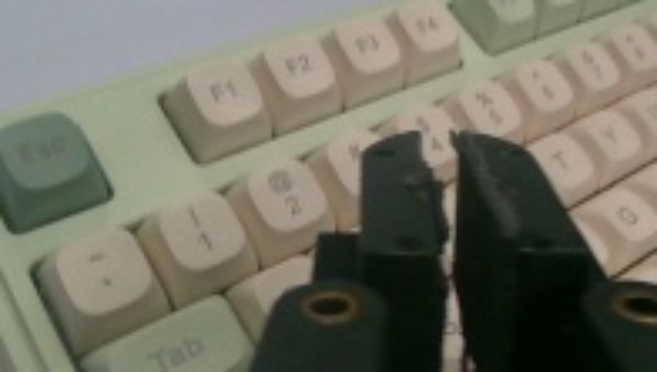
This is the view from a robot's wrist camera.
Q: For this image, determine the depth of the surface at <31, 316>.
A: Roughly 12.9 cm.
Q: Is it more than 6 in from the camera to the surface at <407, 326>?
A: No.
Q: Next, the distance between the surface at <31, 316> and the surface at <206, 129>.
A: Roughly 4.8 cm.
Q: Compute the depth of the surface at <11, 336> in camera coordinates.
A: Roughly 12.8 cm.
